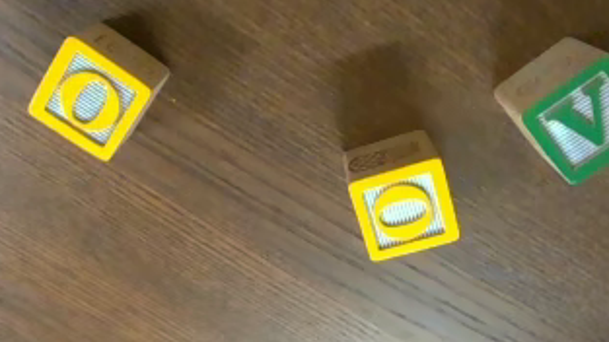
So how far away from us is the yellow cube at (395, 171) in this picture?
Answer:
0.199 m
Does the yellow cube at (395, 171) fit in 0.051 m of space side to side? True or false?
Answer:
true
